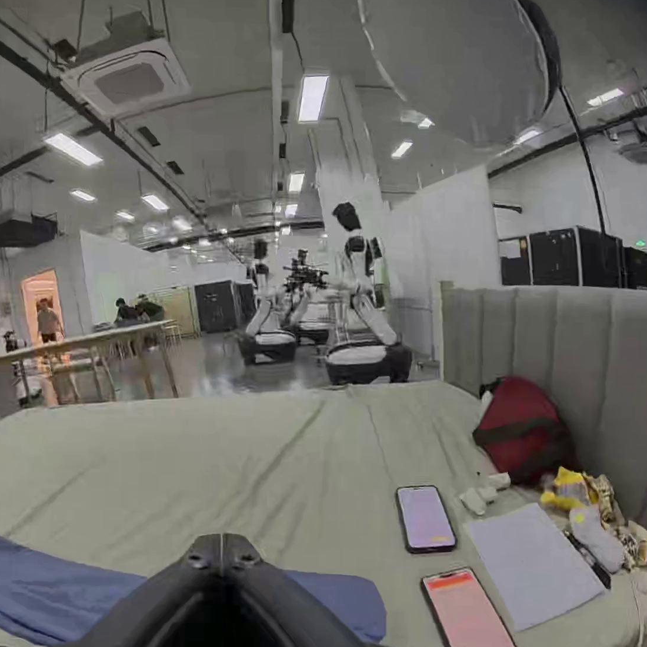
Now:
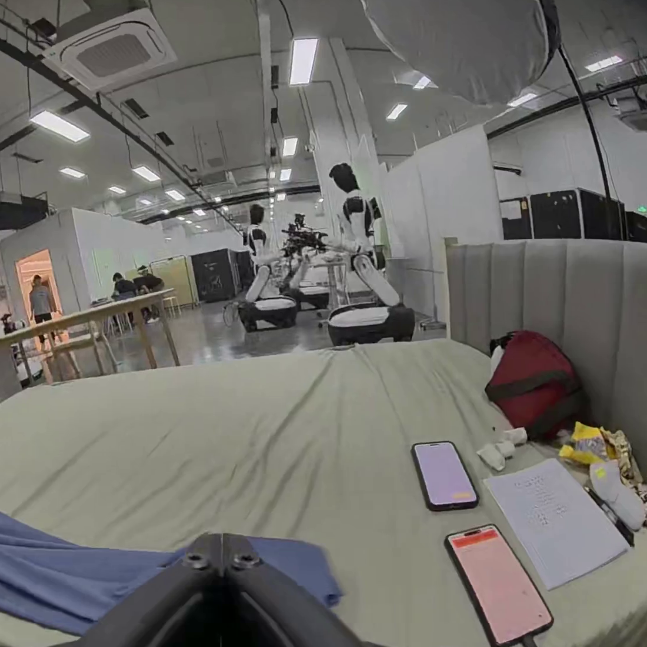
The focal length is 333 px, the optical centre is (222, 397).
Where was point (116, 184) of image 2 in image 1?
[125, 210]
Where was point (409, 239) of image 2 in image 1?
[409, 278]
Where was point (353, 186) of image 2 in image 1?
[355, 225]
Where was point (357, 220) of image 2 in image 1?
[358, 259]
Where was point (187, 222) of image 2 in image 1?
[192, 251]
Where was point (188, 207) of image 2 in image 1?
[194, 237]
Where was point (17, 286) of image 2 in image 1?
[22, 304]
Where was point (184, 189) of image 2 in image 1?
[192, 219]
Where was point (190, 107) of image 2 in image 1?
[202, 138]
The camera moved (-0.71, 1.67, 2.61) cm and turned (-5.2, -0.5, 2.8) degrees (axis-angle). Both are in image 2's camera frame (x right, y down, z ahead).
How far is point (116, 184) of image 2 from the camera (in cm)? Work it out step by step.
In image 1: (125, 210)
Lens distortion: too large to triangulate
Estimated depth ≈ 732.9 cm
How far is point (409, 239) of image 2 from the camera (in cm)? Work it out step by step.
In image 1: (409, 278)
Lens distortion: too large to triangulate
Estimated depth ≈ 299.9 cm
